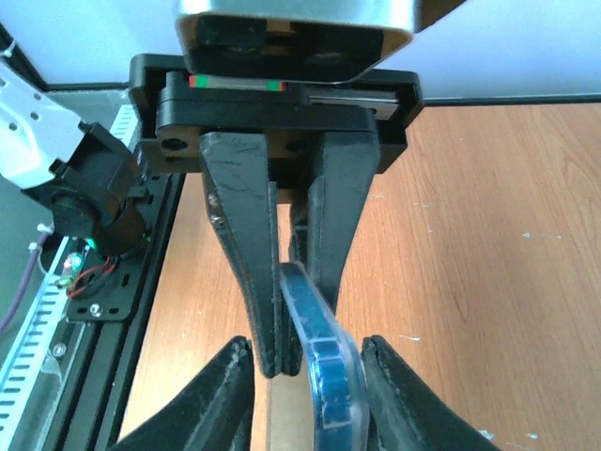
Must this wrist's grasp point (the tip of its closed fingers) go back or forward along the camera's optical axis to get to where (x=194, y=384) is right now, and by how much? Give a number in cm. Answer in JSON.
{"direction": "back", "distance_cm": 2.9}

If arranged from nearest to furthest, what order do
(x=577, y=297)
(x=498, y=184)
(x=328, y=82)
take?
(x=328, y=82) < (x=577, y=297) < (x=498, y=184)

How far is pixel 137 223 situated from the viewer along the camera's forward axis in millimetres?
404

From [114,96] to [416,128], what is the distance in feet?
1.567

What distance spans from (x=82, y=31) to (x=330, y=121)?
60.0 centimetres

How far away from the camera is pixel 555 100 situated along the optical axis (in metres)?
0.553

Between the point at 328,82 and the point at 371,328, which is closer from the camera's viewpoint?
the point at 328,82

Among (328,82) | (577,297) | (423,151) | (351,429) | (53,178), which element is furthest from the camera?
(423,151)

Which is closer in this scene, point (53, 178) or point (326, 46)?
point (326, 46)

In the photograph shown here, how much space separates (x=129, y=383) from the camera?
35.3cm

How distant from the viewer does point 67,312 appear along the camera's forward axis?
1.258 ft

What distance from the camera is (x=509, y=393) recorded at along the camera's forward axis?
327mm

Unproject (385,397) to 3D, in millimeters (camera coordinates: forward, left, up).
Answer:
(70, -16, -34)

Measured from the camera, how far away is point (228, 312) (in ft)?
1.263

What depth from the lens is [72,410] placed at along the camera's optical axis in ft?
1.127

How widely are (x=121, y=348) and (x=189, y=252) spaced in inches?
4.77

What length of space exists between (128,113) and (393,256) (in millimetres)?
454

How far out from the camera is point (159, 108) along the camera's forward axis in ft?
0.372

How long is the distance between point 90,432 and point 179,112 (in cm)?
34.6

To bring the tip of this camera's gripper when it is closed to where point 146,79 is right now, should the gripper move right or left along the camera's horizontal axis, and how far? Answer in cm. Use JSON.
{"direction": "left", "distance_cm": 5.0}

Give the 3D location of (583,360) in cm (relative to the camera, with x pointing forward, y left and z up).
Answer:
(33.8, -26.4, -12.7)

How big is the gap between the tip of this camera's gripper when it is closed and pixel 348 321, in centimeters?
28.8

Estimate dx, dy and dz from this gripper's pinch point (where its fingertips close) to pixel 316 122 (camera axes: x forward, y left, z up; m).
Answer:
(0.024, -0.004, 0.066)

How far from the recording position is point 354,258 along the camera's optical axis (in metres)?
0.411

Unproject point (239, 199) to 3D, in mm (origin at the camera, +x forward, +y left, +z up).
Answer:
(113, 18, 7)

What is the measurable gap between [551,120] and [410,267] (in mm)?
321

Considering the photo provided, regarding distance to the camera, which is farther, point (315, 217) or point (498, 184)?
point (498, 184)
